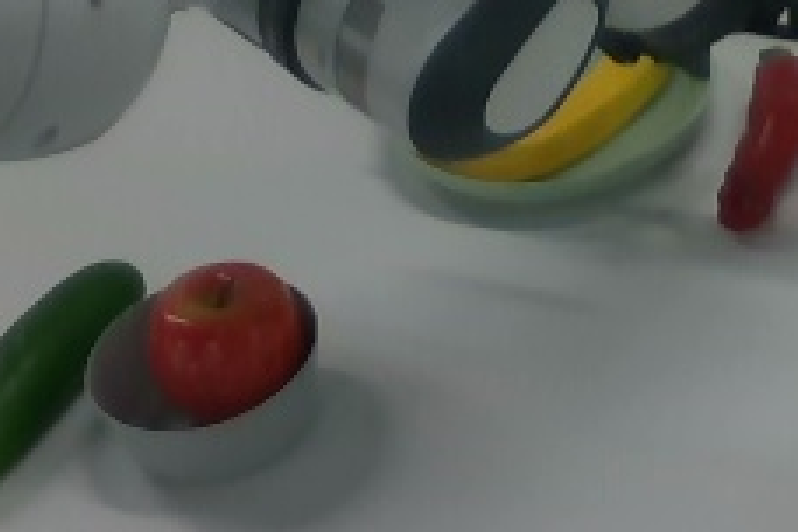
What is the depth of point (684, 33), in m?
1.02
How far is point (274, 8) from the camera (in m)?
0.92
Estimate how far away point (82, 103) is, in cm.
70.8
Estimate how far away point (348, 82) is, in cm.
90.0
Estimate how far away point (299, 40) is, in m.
0.91
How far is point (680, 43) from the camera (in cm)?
102.6
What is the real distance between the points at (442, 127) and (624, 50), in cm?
25.4
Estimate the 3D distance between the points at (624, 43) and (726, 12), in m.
0.11
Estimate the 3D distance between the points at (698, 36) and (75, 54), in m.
0.40
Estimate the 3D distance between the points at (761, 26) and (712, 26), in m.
0.05
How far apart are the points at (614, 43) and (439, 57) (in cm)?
25.4
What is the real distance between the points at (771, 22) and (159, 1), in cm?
41.8
